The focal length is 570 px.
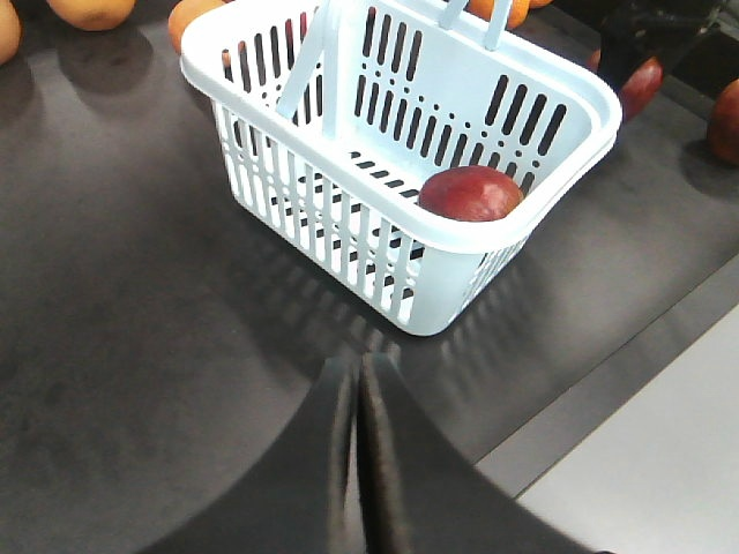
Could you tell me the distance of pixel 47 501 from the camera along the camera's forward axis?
0.332 metres

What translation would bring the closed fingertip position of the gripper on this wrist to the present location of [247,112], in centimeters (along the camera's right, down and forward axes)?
(-6.5, -11.4, 23.0)

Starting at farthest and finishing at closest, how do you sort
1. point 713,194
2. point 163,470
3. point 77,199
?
1. point 713,194
2. point 77,199
3. point 163,470

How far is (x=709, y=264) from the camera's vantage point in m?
0.491

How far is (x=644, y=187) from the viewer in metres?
0.549

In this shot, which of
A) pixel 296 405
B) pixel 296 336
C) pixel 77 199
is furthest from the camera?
pixel 77 199

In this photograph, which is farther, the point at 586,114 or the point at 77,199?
the point at 77,199

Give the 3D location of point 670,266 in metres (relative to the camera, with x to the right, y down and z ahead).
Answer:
(0.272, 0.015, 0.488)

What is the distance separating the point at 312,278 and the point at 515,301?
0.163 metres

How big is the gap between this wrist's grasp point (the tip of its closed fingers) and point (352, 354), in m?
0.294

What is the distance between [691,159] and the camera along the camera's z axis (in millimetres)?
581

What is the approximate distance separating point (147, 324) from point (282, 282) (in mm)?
104

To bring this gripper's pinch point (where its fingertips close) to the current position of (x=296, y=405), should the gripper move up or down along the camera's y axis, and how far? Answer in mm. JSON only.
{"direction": "down", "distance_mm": 76}

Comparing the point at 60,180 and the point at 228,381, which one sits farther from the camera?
the point at 60,180

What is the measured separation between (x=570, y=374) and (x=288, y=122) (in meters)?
0.270

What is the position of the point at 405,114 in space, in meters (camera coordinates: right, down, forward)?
(0.047, -0.119, 0.503)

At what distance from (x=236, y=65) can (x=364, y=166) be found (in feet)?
0.509

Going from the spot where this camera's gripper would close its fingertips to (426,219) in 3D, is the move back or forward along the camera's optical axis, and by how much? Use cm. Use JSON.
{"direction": "forward", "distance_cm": 17.7}

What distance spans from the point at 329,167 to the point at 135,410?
0.672 ft

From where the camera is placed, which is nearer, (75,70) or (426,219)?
(426,219)

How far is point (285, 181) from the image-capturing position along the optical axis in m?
0.399

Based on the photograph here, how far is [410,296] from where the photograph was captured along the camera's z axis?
409 millimetres

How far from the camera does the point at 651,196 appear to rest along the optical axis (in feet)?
1.777

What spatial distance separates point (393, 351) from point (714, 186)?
1.249ft

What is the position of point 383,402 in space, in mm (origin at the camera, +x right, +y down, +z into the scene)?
(5, 25, 93)

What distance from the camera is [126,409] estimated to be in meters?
0.372

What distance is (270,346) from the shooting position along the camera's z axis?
16.13 inches
